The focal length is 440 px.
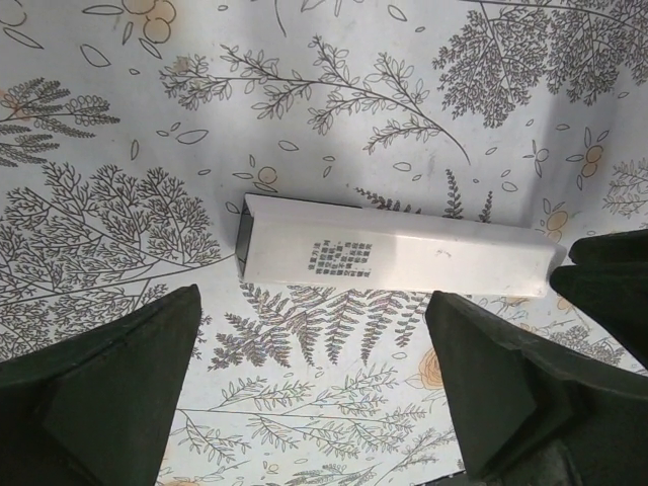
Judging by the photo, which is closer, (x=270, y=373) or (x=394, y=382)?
(x=270, y=373)

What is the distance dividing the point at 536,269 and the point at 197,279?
15.4 cm

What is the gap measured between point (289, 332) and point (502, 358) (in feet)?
0.43

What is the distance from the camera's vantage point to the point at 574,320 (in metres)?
0.27

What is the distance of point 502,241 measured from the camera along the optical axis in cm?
19.3

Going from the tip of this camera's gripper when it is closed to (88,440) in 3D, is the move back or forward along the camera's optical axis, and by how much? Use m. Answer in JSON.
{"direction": "back", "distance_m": 0.068}

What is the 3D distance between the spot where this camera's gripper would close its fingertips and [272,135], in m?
0.07

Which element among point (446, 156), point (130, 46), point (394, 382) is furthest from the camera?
point (394, 382)

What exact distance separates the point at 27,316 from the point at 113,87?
9.8 centimetres

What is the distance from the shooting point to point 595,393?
2.56 inches

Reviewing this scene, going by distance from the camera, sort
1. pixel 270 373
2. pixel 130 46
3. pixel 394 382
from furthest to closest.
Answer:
pixel 394 382, pixel 270 373, pixel 130 46

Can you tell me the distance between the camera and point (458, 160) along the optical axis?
19.5 centimetres

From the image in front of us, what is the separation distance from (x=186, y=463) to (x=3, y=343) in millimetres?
113

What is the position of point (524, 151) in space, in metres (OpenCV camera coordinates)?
(0.094, -0.043, 0.203)

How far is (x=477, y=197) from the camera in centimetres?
20.8

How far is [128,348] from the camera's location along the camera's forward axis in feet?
0.32

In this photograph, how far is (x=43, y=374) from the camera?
2.93 inches

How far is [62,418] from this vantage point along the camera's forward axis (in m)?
0.07

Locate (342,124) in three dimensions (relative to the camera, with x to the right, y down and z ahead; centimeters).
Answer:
(0.7, -4.7, 17.3)

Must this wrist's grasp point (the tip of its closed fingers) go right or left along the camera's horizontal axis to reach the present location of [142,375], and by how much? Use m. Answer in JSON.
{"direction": "left", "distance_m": 0.040}

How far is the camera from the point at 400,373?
0.813ft

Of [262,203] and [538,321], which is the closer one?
[262,203]

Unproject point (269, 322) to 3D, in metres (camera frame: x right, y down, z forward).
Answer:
(-0.026, 0.038, 0.206)

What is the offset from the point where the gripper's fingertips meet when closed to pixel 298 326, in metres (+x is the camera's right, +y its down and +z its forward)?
(-0.009, 0.020, 0.063)

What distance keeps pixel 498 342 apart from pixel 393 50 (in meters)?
0.12

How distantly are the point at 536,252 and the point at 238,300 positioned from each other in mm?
137

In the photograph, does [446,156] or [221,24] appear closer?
[221,24]
